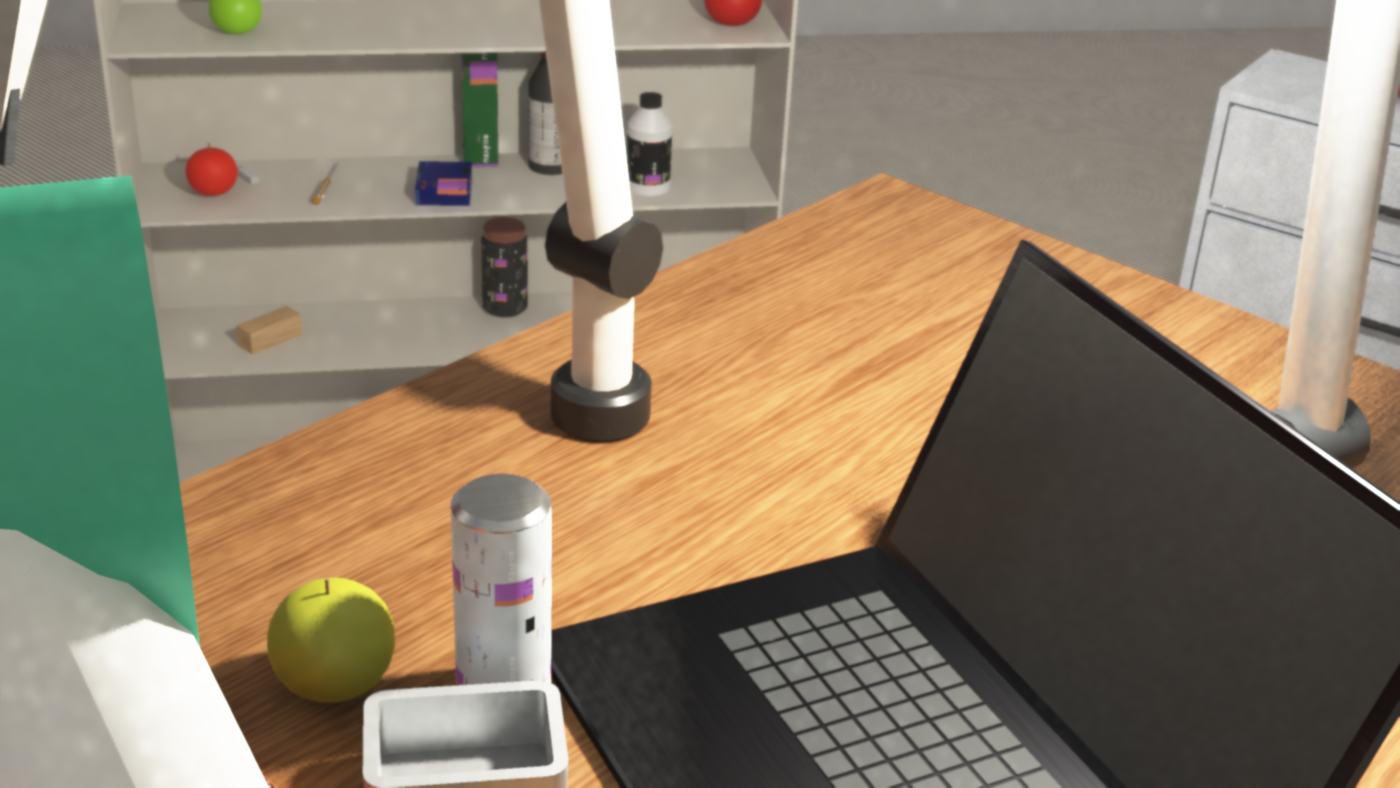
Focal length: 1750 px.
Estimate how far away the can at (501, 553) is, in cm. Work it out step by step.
Real size ≈ 11.5 cm
Edges: (499, 474), (505, 682)
Size in pixels = sqrt((505 - 499)^2 + (682 - 474)^2) = 208 px
Depth = focal length * real size / size in pixels = 1750 * 11.5 / 208 = 96.8 cm
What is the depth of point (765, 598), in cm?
106.3
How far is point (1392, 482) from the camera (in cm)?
123.2
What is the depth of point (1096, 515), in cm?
96.7
